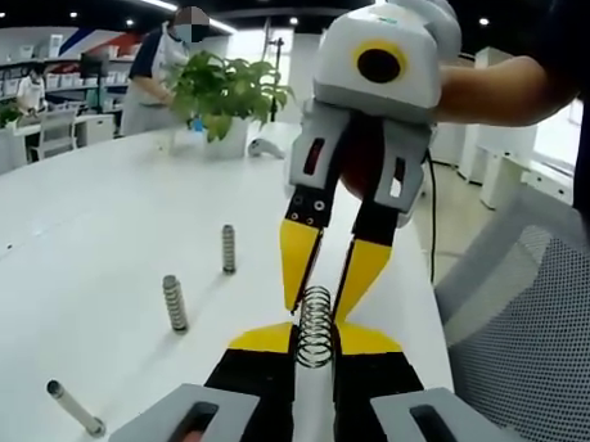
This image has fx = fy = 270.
Please tell me the depth of point (268, 262) as seen from the camera. Give it in cm.
32.6 cm
how far away is point (375, 253) from the camera in this shot
Give it in cm.
13.7 cm
Which object has the greater depth, point (205, 300) or point (384, 192)?
point (205, 300)
How much more distant than point (198, 306) is point (219, 25) in cm?
405.3 cm
Less than 11 cm from the camera: is that where point (305, 387) is?
no
how far is point (219, 25) from point (198, 306) in real life
Give it in cm.
588.2 cm
how far is it point (375, 253) to point (268, 262)
Give it in cm.
20.6 cm
